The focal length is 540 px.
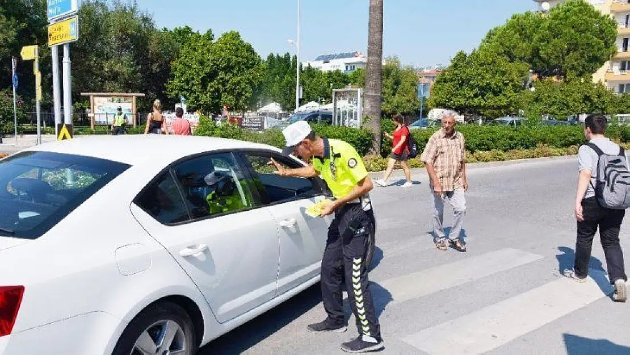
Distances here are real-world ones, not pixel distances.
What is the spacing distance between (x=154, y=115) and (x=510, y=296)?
9582 mm

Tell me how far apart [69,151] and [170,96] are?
4277 centimetres

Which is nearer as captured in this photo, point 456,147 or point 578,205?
point 578,205

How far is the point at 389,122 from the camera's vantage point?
54.6ft

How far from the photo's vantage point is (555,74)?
5125 cm

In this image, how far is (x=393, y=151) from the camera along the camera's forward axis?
462 inches

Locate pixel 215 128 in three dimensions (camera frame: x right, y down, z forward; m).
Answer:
(-2.45, -1.21, 13.45)

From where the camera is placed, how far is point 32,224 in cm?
282

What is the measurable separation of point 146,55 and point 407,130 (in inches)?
1419

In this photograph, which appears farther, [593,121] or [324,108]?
[324,108]

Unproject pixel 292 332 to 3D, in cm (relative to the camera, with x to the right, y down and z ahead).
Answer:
(-18, 123, 433)

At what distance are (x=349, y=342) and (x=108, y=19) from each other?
134ft

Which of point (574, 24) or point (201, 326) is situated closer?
point (201, 326)

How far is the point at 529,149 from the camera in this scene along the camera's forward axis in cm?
2048

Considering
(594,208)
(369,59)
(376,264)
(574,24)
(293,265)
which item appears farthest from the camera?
(574,24)

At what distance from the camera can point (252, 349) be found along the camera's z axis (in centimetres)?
400

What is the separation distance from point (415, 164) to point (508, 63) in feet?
94.2

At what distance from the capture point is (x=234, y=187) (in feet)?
13.0

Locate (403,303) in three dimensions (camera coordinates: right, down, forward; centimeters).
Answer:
(82, 117, 505)

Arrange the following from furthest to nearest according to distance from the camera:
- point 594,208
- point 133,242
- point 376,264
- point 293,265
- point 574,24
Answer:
point 574,24 → point 376,264 → point 594,208 → point 293,265 → point 133,242

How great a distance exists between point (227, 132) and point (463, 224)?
22.6ft

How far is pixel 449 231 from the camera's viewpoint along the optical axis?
7.82 m

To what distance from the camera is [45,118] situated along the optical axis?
127 feet
